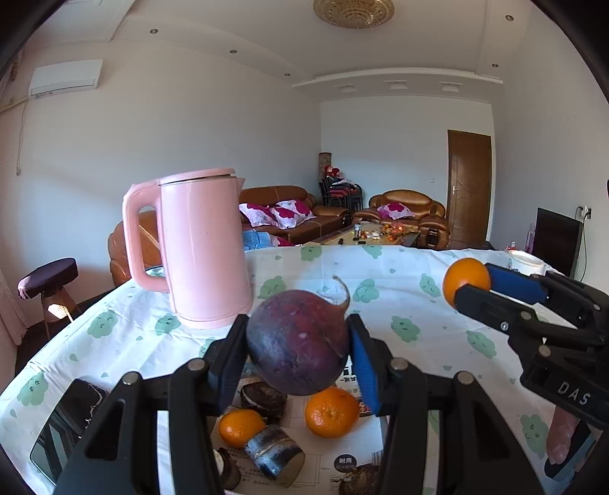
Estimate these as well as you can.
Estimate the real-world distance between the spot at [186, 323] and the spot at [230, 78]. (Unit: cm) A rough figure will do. 338
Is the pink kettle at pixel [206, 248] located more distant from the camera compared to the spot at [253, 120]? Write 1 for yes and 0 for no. 0
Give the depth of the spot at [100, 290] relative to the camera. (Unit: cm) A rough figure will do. 164
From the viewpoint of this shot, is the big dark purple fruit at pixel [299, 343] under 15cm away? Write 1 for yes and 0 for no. 1
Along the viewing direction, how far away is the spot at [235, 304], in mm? 343
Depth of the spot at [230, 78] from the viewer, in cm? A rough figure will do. 237
